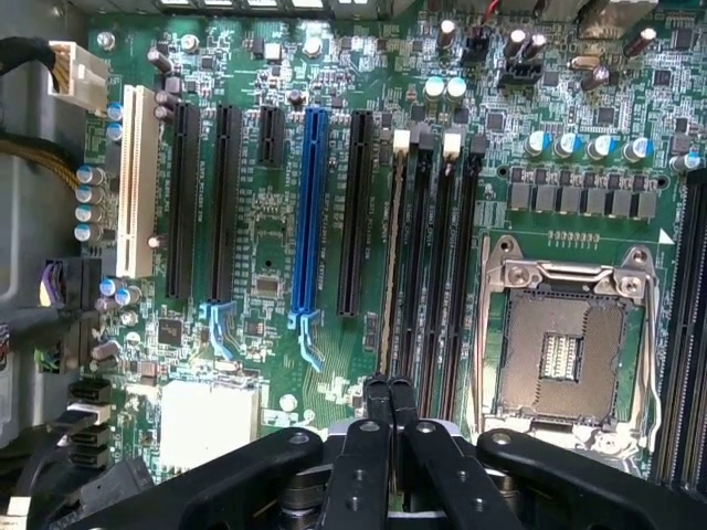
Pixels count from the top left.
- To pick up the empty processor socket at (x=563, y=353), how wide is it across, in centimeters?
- approximately 4.7 cm
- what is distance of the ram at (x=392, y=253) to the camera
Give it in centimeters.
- approximately 19.5 cm
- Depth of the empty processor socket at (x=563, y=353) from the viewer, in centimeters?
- approximately 19.1 cm
